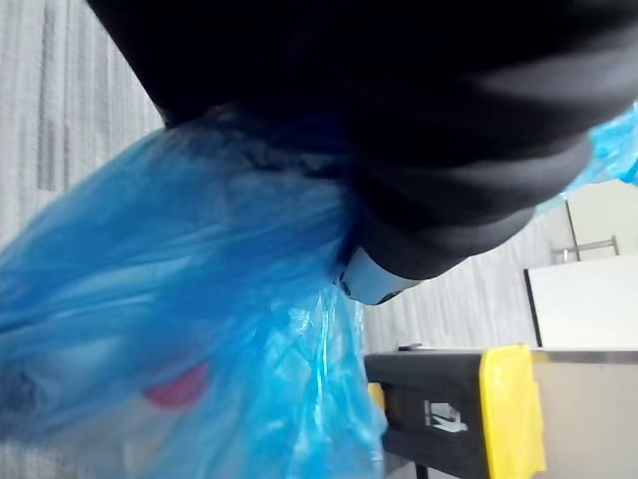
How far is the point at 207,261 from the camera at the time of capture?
0.10 m

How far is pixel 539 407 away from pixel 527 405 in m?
0.10

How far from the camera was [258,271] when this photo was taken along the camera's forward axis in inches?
4.15

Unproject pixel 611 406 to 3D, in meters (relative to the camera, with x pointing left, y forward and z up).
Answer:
(-0.776, 0.809, -0.426)

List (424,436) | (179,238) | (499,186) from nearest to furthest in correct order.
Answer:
(499,186) → (179,238) → (424,436)

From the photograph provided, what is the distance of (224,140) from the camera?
8.2 centimetres

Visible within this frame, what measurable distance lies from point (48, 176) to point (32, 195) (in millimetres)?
41

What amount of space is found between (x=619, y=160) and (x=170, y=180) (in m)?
0.19

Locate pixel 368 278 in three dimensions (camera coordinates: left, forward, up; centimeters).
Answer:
(-1.4, 9.7, -0.9)

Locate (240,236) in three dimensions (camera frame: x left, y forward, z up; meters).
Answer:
(0.028, 0.099, 0.004)

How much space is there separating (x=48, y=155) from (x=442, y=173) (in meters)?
0.68

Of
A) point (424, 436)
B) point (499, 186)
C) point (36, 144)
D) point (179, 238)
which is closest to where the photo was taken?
point (499, 186)

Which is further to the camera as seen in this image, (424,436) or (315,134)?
(424,436)

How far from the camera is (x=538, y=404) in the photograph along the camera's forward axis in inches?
36.19

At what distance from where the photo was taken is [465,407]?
2.513 feet

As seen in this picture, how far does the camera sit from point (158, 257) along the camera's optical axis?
10.5cm

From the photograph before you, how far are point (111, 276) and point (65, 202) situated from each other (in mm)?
37

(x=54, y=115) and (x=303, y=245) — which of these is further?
(x=54, y=115)

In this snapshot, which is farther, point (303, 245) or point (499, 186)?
point (303, 245)

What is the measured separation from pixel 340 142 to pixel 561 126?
0.04 meters

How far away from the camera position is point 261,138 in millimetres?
80

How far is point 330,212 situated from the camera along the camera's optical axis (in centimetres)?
9.3

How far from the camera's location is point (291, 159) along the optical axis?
82 mm
